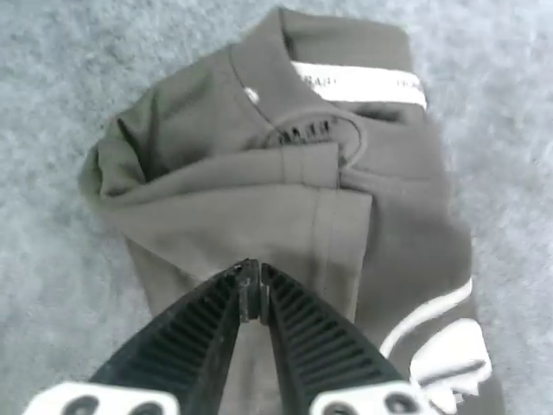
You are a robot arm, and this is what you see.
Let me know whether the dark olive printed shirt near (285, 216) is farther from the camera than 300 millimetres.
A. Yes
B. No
B

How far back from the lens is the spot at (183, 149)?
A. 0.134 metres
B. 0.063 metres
A

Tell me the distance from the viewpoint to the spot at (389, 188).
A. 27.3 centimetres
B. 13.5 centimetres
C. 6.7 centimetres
B

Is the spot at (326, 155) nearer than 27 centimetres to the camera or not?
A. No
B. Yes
B

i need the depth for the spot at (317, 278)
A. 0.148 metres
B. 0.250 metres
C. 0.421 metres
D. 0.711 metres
A

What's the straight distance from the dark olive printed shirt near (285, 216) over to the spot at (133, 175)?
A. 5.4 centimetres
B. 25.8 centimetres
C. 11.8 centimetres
A

